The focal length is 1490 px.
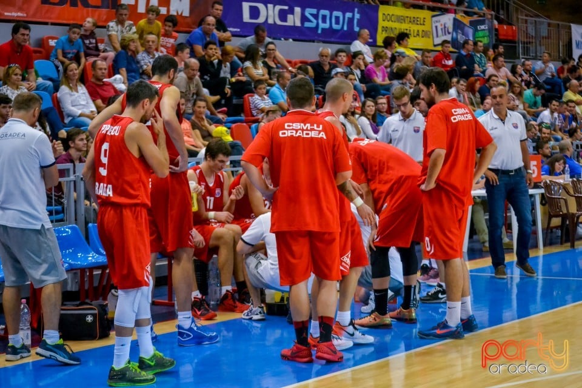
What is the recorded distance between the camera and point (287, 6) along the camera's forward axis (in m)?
29.1

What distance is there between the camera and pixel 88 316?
458 inches

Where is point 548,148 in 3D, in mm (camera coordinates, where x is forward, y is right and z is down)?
(24259, 4186, -735)

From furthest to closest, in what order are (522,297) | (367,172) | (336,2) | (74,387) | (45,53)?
1. (336,2)
2. (45,53)
3. (522,297)
4. (367,172)
5. (74,387)

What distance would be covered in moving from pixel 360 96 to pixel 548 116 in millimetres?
5828

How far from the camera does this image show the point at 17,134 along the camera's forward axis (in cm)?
1022

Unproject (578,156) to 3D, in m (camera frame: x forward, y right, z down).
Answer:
(27.90, 5.38, -0.71)

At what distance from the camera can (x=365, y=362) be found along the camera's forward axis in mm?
10012

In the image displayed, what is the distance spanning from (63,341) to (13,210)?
1700mm

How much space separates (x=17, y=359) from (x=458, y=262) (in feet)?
10.9

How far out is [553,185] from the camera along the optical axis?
2099 centimetres

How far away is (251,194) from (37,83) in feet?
19.8

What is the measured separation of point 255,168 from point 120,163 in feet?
3.30

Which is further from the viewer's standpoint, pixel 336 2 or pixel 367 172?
pixel 336 2

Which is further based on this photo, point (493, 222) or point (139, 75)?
point (139, 75)

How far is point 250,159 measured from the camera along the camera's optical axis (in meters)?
9.79

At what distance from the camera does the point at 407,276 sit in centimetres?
1239

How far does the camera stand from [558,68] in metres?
40.7

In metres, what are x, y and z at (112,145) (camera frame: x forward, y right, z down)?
(9.19, -1.10, -0.30)

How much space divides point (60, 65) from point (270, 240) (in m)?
9.05

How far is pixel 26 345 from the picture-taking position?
10.7 metres

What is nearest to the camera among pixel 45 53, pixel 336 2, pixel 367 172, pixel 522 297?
pixel 367 172

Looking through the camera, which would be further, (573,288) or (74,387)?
(573,288)
